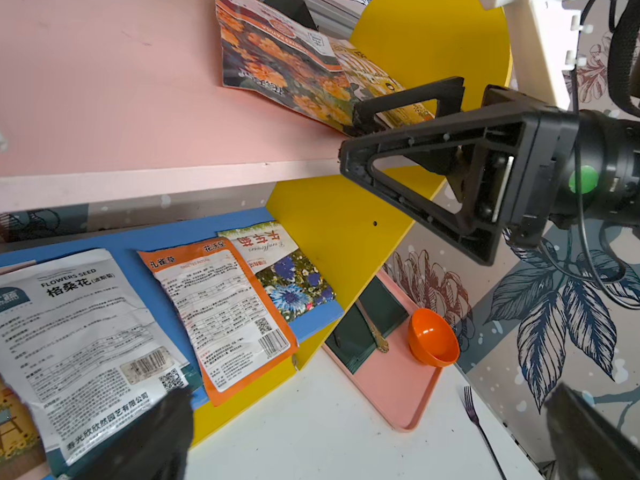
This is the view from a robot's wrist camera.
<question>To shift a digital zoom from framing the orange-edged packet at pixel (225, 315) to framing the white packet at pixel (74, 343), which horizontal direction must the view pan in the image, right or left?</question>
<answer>left</answer>
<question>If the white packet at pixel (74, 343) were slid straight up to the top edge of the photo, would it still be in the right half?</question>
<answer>no</answer>
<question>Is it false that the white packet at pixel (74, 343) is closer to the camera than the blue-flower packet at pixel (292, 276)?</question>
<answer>no</answer>
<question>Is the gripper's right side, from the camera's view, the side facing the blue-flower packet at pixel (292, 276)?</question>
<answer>no</answer>
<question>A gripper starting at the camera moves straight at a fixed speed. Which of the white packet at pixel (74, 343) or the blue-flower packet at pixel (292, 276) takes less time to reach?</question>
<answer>the white packet</answer>
